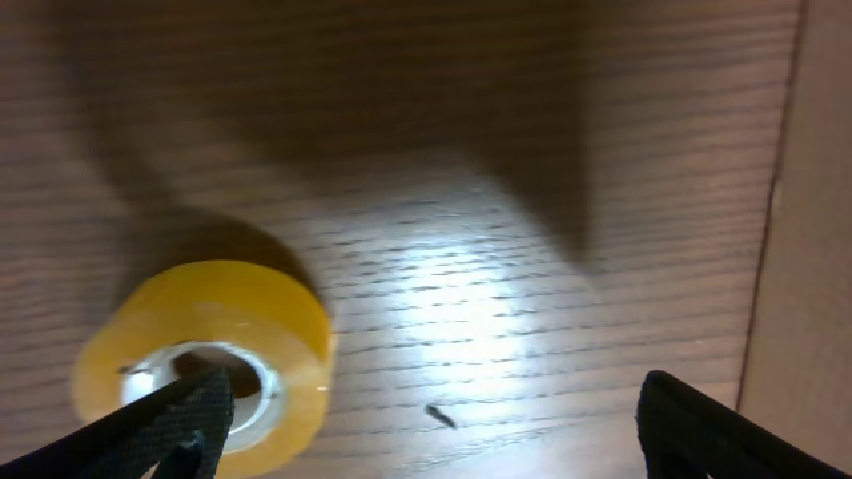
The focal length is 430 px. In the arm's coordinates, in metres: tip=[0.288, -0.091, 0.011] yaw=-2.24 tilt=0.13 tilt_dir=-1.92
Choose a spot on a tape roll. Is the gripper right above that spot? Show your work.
Tape roll: pixel (226, 313)
Where the gripper would land: (415, 327)
Error right in the image ≈ -0.041 m
Error up in the image ≈ 0.018 m
Image right, in the arm's axes = (cos(yaw), sin(yaw)) = (cos(-2.24), sin(-2.24)) = (-0.620, -0.784)
Image up, in the arm's axes = (-sin(yaw), cos(yaw)) = (0.784, -0.620)
Move = error right · image right + error up · image up = -0.041 · (-0.620, -0.784) + 0.018 · (0.784, -0.620) = (0.040, 0.021) m
New position = tip + move = (0.288, -0.091) + (0.040, 0.021) = (0.328, -0.070) m
Distance to move = √(0.040² + 0.021²) = 0.045 m
Lined up (within 0.02 m)? 0.045 ≥ 0.02, so no
